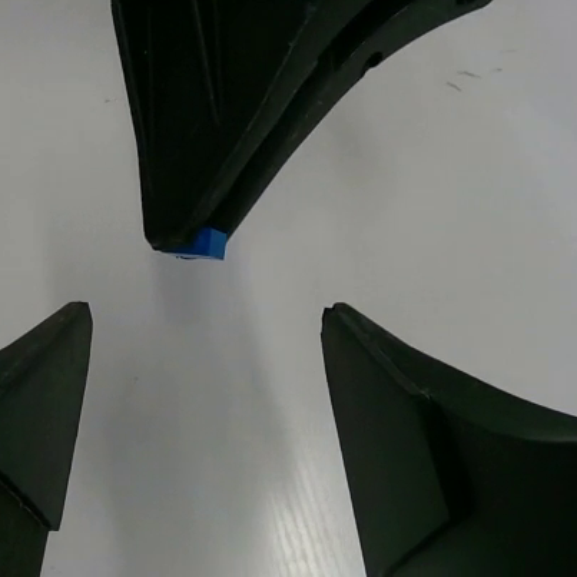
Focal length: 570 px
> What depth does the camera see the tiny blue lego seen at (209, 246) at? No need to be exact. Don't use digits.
Six inches.
